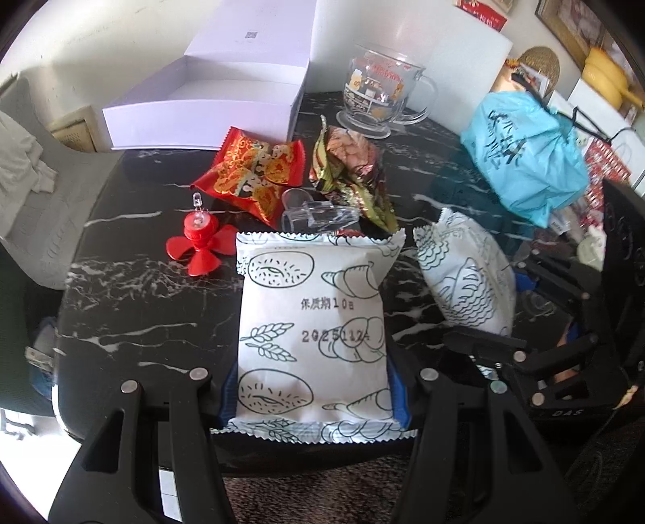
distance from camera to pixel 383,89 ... 22.3 cm
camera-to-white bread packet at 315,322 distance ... 8.4 cm
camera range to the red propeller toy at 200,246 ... 15.2 cm
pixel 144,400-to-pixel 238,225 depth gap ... 12.7 cm
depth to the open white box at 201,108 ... 18.4 cm
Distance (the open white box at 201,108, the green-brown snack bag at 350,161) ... 15.1 cm
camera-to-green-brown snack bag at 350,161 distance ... 16.7 cm
